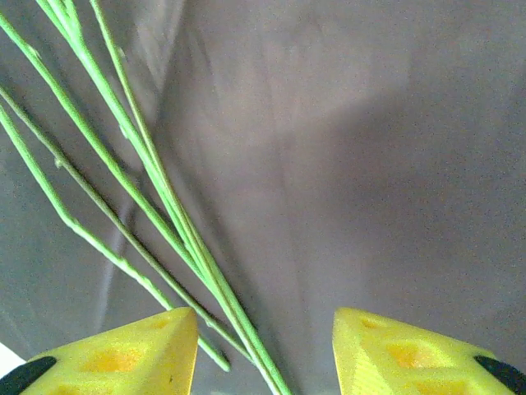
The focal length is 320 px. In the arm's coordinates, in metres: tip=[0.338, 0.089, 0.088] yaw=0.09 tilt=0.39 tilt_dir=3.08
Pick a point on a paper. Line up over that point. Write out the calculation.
Paper: at (370, 164)
Going straight down, the gripper lands at: (323, 216)
Error right in the image ≈ 0.019 m
Error up in the image ≈ 0.028 m
Image right, in the arm's axes = (cos(yaw), sin(yaw)) = (cos(0.09), sin(0.09)) = (0.996, 0.090)
Image up, in the arm's axes = (-sin(yaw), cos(yaw)) = (-0.090, 0.996)
Move = error right * image right + error up * image up = 0.019 * (0.996, 0.090) + 0.028 * (-0.090, 0.996) = (0.016, 0.030) m
New position = tip + move = (0.338, 0.089) + (0.016, 0.030) = (0.354, 0.119) m
Distance to move = sqrt(0.016^2 + 0.030^2) = 0.034 m
Lined up before moving (within 0.02 m)? 0.034 >= 0.02, so no
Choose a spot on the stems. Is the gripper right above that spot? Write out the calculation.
Stems: at (163, 191)
Going straight down, the gripper lands at: (323, 216)
Error right in the image ≈ -0.087 m
Error up in the image ≈ 0.005 m
Image right, in the arm's axes = (cos(yaw), sin(yaw)) = (cos(0.09), sin(0.09)) = (0.996, 0.090)
Image up, in the arm's axes = (-sin(yaw), cos(yaw)) = (-0.090, 0.996)
Move = error right * image right + error up * image up = -0.087 * (0.996, 0.090) + 0.005 * (-0.090, 0.996) = (-0.087, -0.003) m
New position = tip + move = (0.338, 0.089) + (-0.087, -0.003) = (0.251, 0.086) m
Distance to move = sqrt((-0.087)^2 + (-0.003)^2) = 0.087 m
Lined up (within 0.02 m)? 0.087 >= 0.02, so no
